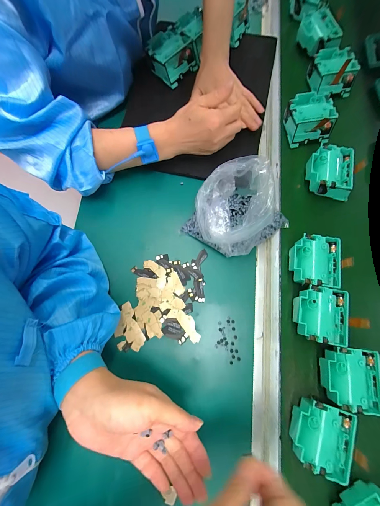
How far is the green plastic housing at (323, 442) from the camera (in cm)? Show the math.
Opposite edges: (302, 397), (347, 485)
True size ≈ 12.5 cm
Size in the image = √((347 - 302)² + (485 - 397)²) = 99 px
Focal length ≈ 220 px
Depth = focal length × true size / size in the image = 220 × 12.5 / 99 = 27.8 cm
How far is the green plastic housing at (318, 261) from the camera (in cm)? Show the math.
Opposite edges: (315, 234), (315, 285)
True size ≈ 7.7 cm
Size in the image = 285 - 234 = 51 px
Depth = focal length × true size / size in the image = 220 × 7.7 / 51 = 33.2 cm
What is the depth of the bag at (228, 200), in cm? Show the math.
Opposite edges: (182, 227), (288, 226)
True size ≈ 14.9 cm
Size in the image = √((288 - 182)² + (227 - 226)²) = 106 px
Depth = focal length × true size / size in the image = 220 × 14.9 / 106 = 30.9 cm
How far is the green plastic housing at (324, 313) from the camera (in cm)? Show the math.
Opposite edges: (320, 286), (321, 343)
True size ≈ 8.1 cm
Size in the image = √((321 - 320)² + (343 - 286)²) = 57 px
Depth = focal length × true size / size in the image = 220 × 8.1 / 57 = 31.3 cm
